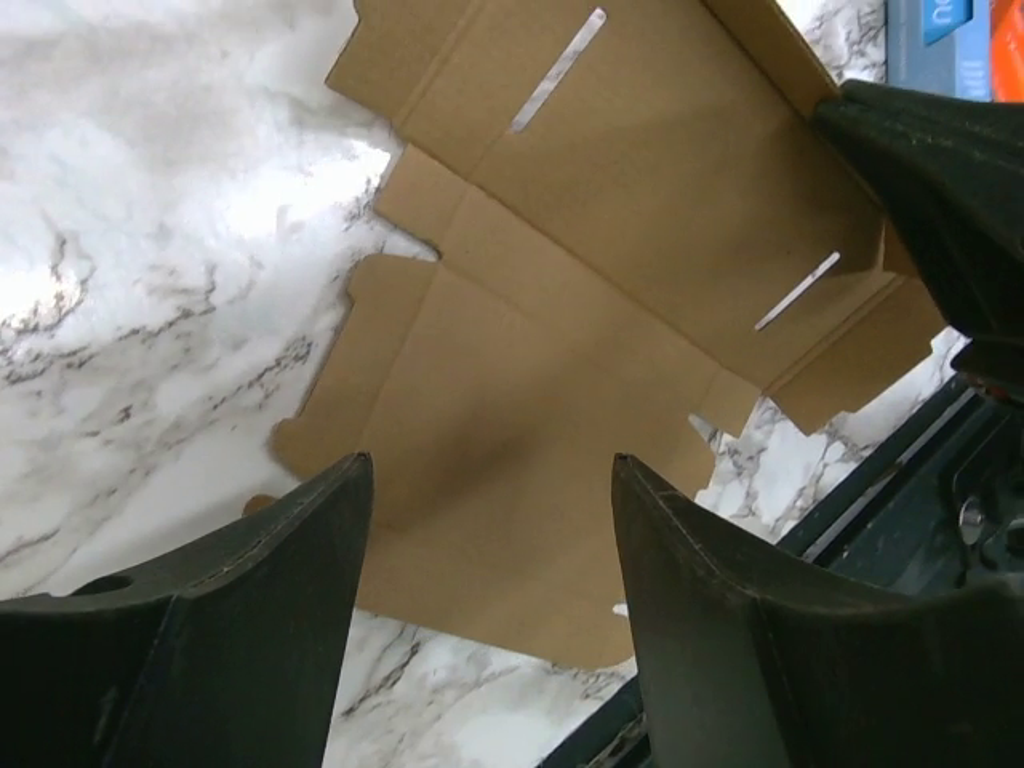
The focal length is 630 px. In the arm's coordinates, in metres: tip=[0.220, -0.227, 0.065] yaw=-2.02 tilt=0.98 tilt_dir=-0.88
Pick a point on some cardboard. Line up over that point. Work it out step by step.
Cardboard: pixel (616, 239)
Where the gripper would land: (405, 449)
Error right in the image ~ 0.070 m
Error up in the image ~ 0.069 m
Image right, in the arm's axes = (cos(yaw), sin(yaw)) = (cos(-2.02), sin(-2.02)) = (-0.434, -0.901)
Image up, in the arm's axes = (-sin(yaw), cos(yaw)) = (0.901, -0.434)
Move = error right * image right + error up * image up = 0.070 * (-0.434, -0.901) + 0.069 * (0.901, -0.434) = (0.032, -0.093) m
New position = tip + move = (0.220, -0.227) + (0.032, -0.093) = (0.252, -0.320) m
Length of the move = sqrt(0.032**2 + (-0.093)**2) = 0.098 m
Already lined up (within 0.02 m)? 0.098 >= 0.02, so no
